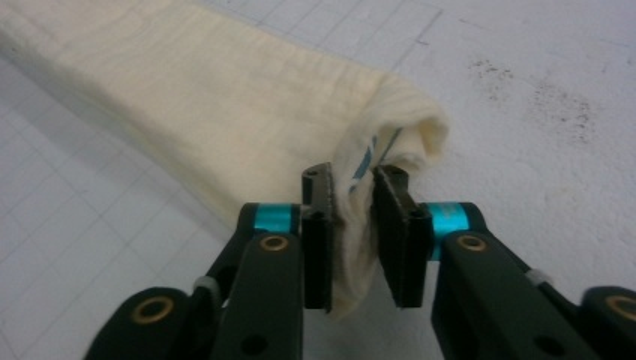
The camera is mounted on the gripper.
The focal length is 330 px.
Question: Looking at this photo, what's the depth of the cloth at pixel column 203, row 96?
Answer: Roughly 12.6 cm.

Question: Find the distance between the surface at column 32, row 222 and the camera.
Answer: Roughly 13.3 cm.

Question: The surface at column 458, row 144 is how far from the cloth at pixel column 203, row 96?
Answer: Roughly 9.9 cm.

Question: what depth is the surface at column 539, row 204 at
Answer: Roughly 10.6 cm.

